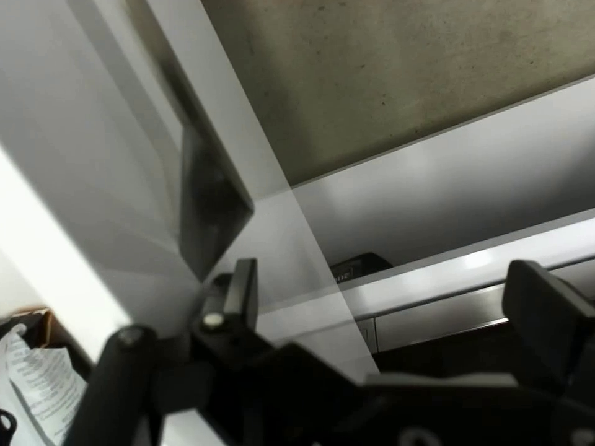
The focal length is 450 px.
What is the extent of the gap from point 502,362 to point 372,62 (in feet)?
2.08

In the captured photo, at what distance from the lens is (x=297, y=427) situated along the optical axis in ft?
0.27

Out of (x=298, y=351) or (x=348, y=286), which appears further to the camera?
(x=348, y=286)

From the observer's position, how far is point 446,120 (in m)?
0.92

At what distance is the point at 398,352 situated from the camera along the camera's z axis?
490 millimetres

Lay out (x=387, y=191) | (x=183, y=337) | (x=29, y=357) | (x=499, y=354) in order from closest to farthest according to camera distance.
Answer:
(x=183, y=337)
(x=29, y=357)
(x=499, y=354)
(x=387, y=191)

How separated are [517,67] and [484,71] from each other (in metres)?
0.06

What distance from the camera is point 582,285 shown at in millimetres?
476

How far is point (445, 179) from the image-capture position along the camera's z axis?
0.85 meters

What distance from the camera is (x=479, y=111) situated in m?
0.90

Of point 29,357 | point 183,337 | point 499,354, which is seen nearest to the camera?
point 183,337

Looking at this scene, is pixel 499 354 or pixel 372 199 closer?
pixel 499 354

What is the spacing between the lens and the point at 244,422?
4.07 inches

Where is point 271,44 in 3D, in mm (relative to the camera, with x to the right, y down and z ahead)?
(-51, -347, 887)

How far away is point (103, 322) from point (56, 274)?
0.02 meters

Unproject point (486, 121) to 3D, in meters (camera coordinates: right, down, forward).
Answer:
(0.331, -0.179, 0.800)

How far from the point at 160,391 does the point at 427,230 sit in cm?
85.1

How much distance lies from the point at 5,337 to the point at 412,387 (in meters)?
0.26

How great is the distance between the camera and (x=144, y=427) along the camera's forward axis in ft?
0.28

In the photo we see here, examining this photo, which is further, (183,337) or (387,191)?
(387,191)

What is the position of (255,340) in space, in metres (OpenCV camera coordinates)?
(-0.010, 0.028, 0.109)

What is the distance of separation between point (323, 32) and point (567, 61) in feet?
1.50

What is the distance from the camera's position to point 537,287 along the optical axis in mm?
141
